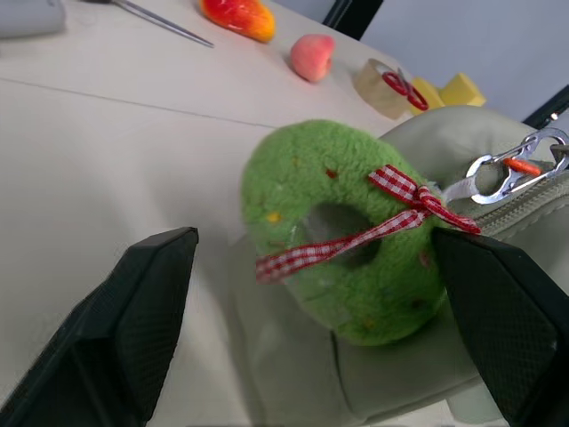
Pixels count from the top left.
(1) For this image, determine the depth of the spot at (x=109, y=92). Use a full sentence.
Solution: The depth of the spot at (x=109, y=92) is 25.5 cm.
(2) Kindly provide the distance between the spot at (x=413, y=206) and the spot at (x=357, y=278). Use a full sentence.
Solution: The distance from the spot at (x=413, y=206) to the spot at (x=357, y=278) is 2.6 cm.
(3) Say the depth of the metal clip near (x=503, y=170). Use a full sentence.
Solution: The metal clip near (x=503, y=170) lies at roughly 11.5 cm from the camera.
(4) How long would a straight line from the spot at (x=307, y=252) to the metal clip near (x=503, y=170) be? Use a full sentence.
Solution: Measured point to point, the spot at (x=307, y=252) and the metal clip near (x=503, y=170) are 7.2 cm apart.
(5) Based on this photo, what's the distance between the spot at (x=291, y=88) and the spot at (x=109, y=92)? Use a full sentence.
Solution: The 3D distance between the spot at (x=291, y=88) and the spot at (x=109, y=92) comes to 23.4 cm.
